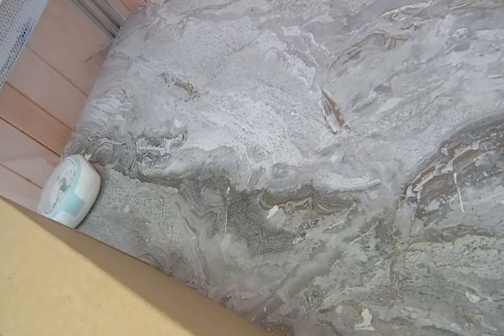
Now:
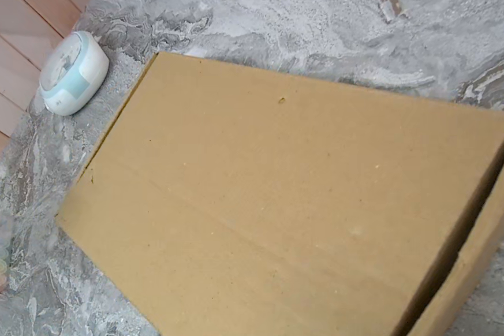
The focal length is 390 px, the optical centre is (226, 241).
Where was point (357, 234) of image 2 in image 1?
moved
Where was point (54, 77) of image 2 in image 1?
[53, 198]
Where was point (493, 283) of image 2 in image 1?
out of view
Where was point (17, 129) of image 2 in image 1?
hidden
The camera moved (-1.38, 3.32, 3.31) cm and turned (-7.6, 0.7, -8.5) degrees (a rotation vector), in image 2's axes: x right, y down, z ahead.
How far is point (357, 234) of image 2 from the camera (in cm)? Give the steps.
Same point in image 1: it moved, so can't triangulate
Depth by eye ≈ 17.3 cm
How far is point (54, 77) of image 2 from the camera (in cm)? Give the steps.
Same point in image 1: (53, 198)
Lens distortion: small, but non-square pixels can throw off triangulation
Depth by eye ≈ 48.1 cm
